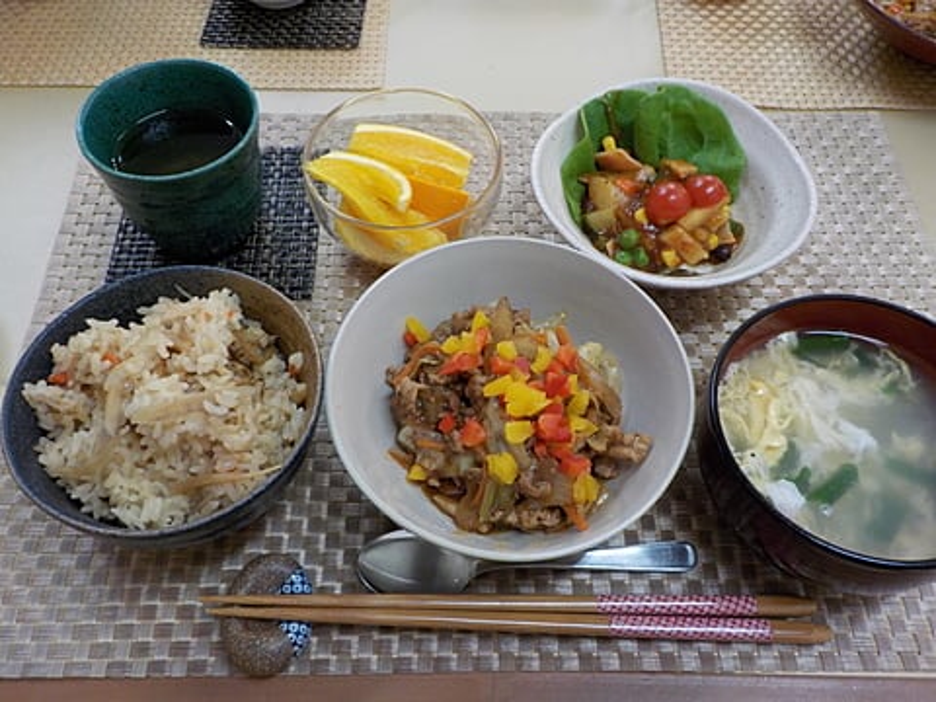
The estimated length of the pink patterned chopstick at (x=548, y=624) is 22.8 cm.
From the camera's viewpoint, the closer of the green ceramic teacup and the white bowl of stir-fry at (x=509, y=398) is the white bowl of stir-fry.
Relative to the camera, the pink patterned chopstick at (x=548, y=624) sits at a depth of 40.9 cm.
